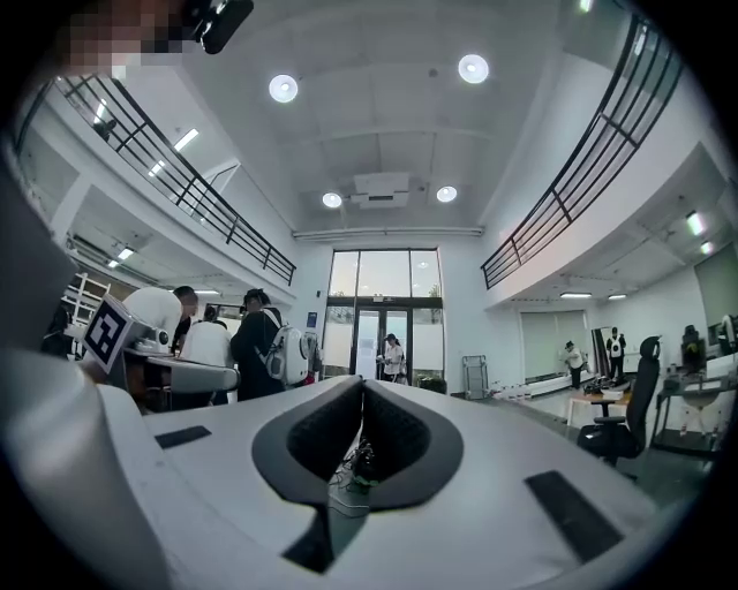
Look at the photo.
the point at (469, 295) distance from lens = 14 feet.
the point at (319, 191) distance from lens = 15 feet.
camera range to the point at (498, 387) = 11 feet.
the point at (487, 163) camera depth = 10 feet.
